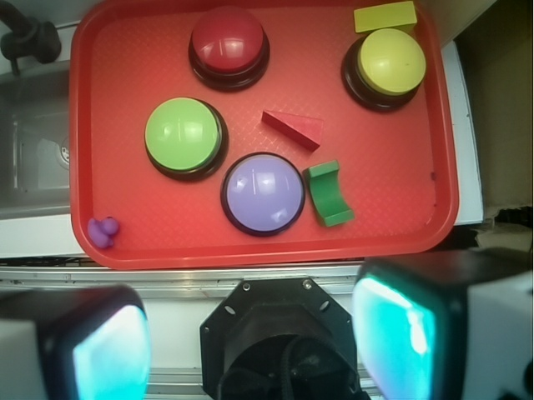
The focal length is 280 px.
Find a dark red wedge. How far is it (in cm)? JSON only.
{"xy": [294, 128], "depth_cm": 27.3}
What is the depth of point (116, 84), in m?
0.298
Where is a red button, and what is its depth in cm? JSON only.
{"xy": [229, 43], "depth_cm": 27.0}
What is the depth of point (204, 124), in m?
0.266
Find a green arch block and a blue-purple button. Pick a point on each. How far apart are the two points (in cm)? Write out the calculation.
Green arch block: at (327, 194), depth ≈ 28.5 cm
Blue-purple button: at (264, 192), depth ≈ 26.3 cm
Offset in the image plane ≈ 6.6 cm
Depth offset = 28.5 - 26.3 = 2.2 cm
Total distance = √(offset in the image plane² + depth offset²) = √(6.6² + 2.2²) = 7.0 cm
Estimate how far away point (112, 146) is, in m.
0.295
